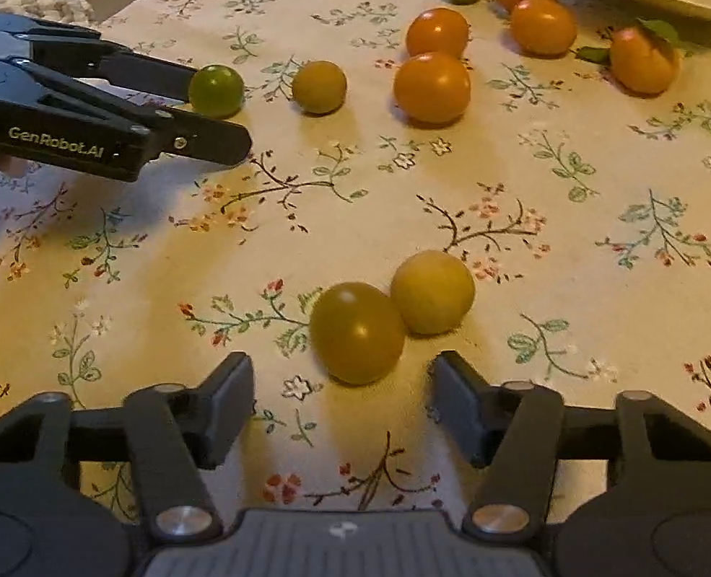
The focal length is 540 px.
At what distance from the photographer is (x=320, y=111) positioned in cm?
24.4

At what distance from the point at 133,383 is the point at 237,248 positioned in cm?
6.6

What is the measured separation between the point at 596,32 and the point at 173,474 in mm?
313

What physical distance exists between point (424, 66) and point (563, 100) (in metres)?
0.074

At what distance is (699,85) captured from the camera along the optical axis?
0.231 m

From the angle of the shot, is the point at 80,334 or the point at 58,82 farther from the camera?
the point at 80,334

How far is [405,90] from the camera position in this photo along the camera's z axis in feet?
0.755

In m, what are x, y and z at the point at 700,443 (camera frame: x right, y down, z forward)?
(0.055, 0.026, 0.070)

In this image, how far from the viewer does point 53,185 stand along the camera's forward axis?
240 millimetres

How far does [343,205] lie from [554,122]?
0.357 ft

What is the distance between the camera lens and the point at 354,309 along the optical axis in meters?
0.158

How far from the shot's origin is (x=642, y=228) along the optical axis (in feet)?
0.618

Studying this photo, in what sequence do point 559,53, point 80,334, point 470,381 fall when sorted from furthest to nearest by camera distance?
point 559,53 → point 80,334 → point 470,381

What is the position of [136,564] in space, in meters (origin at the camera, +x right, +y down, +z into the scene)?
(-0.024, 0.031, 0.051)

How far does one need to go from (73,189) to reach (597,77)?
0.276m

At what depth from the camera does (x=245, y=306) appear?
191mm

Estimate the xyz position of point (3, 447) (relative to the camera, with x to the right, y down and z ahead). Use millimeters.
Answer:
(-57, 28, 72)

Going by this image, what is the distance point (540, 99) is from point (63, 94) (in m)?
0.212

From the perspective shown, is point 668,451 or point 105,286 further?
point 105,286

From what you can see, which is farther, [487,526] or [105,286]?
[105,286]

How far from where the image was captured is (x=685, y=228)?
0.184 meters

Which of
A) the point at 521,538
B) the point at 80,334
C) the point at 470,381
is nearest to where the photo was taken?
the point at 521,538

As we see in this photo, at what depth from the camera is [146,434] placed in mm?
79
